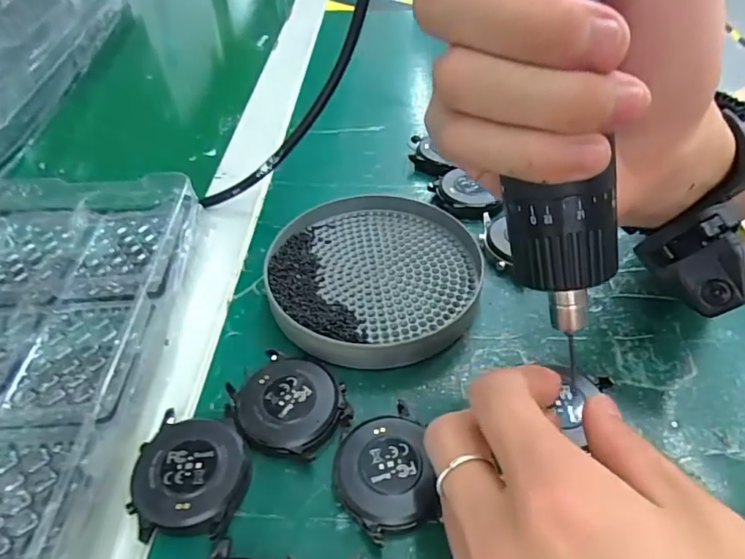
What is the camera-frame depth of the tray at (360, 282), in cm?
27.9
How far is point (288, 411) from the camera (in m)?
0.222
